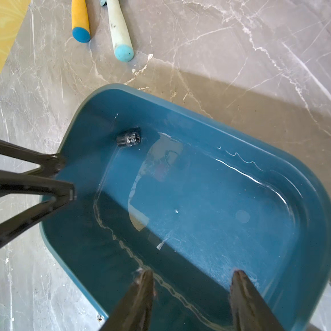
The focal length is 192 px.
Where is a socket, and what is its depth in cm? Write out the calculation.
Position in the image: (129, 139)
Edges: (116, 141), (140, 135)
Apparent size = √((140 − 116)² + (141 − 135)²) = 25 px
Physical size ≈ 3.2 cm
Distance from the camera = focal length × physical size / apparent size = 192 × 3.2 / 25 = 24.6 cm
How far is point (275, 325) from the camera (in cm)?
6.3
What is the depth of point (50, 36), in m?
0.36
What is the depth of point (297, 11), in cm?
19.6
